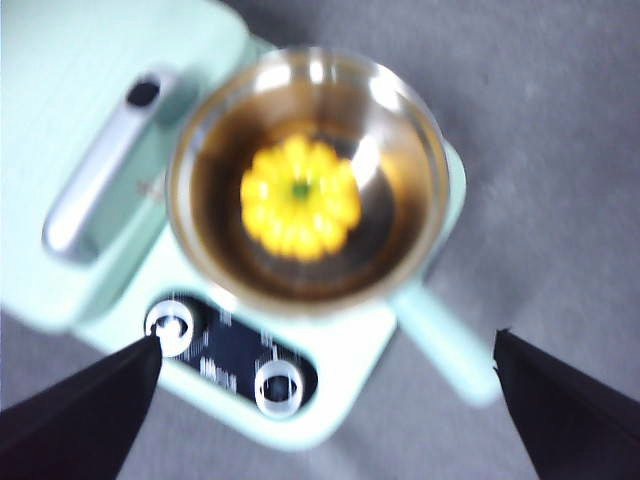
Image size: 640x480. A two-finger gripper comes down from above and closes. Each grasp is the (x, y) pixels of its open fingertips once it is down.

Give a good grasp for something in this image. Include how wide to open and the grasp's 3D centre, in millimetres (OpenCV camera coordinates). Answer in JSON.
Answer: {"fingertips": [[89, 135], [156, 198]], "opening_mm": 60, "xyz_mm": [-128, -45, 282]}

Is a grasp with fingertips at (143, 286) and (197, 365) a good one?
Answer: Yes

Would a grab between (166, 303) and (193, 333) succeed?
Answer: No

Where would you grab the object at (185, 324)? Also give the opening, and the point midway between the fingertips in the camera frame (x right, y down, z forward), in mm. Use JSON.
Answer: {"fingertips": [[158, 272], [200, 367]], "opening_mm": 73, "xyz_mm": [-105, 57, 318]}

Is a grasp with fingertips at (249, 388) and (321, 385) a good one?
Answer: Yes

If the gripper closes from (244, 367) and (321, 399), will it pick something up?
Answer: Yes

